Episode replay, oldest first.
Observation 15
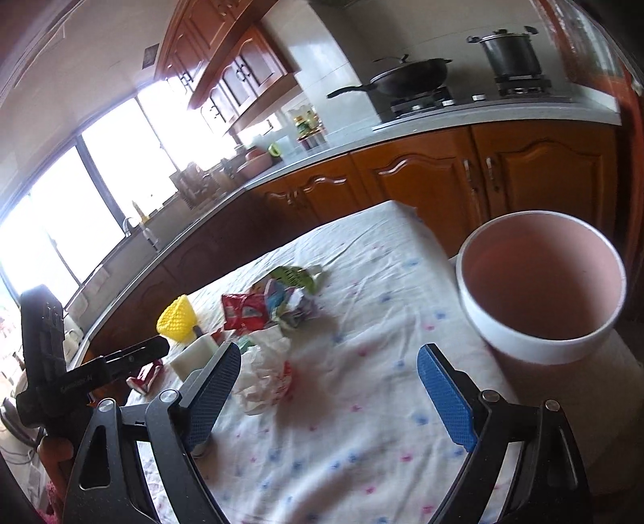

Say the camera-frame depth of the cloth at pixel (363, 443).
The cloth at pixel (363, 443) sits about 0.163 metres away.
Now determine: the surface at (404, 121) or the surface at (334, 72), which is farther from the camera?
The surface at (334, 72).
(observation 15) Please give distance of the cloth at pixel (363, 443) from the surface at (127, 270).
It's about 1.930 metres.
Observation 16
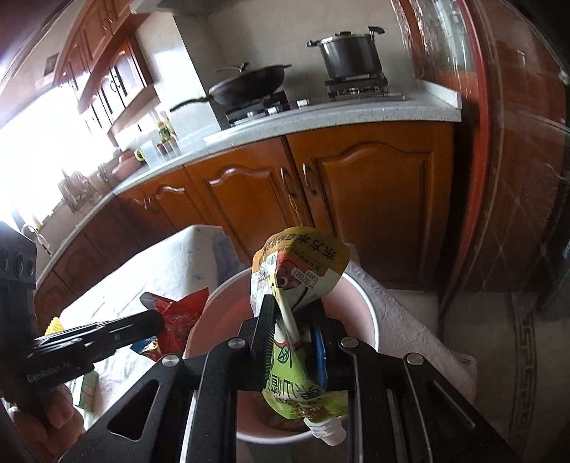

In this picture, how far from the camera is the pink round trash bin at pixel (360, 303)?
Depth: 0.205 metres.
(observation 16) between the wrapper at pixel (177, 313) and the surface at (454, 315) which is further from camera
The surface at (454, 315) lies farther out.
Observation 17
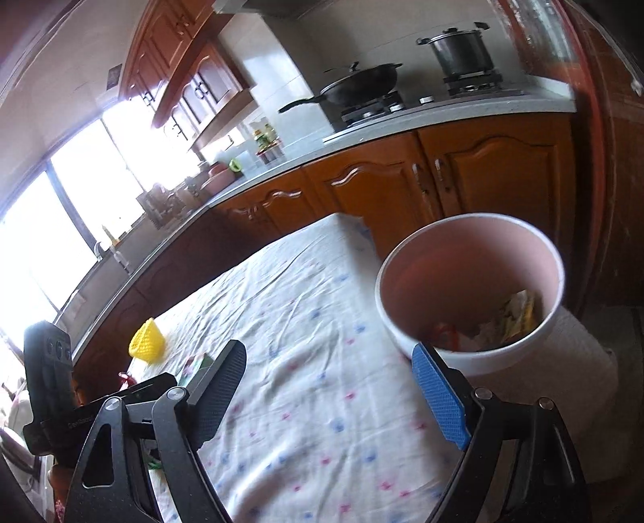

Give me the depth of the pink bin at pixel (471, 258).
Estimated at 0.295 metres.
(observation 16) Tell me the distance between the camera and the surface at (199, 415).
Depth: 0.044 metres.
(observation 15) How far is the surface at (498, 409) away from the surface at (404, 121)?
It comes to 0.830 metres.
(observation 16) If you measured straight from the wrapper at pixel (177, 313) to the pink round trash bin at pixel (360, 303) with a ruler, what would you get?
They're about 0.166 metres apart.
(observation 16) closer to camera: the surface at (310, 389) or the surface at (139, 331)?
The surface at (310, 389) is the nearer one.
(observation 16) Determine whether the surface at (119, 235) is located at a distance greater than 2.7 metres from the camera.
Nope.
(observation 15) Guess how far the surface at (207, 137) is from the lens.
That's 1.787 metres.
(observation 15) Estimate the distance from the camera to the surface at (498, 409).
0.059 metres, roughly.
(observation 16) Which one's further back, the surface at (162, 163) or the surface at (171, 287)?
That would be the surface at (162, 163).
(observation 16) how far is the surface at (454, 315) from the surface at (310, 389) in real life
approx 0.876 metres
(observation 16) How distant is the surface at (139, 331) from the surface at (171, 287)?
It's about 0.222 metres.
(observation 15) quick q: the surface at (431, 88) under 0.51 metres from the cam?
Nope.
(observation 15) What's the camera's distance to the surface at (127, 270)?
I'd say 1.382 metres.
